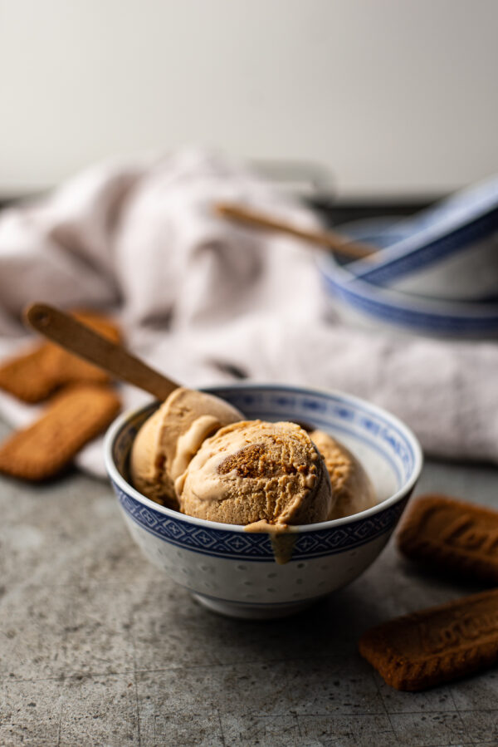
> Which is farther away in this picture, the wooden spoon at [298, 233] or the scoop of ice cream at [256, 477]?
It's the wooden spoon.
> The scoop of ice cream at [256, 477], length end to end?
Probably 5.2 centimeters.
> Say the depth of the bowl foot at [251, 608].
It's about 39.8 centimeters away.
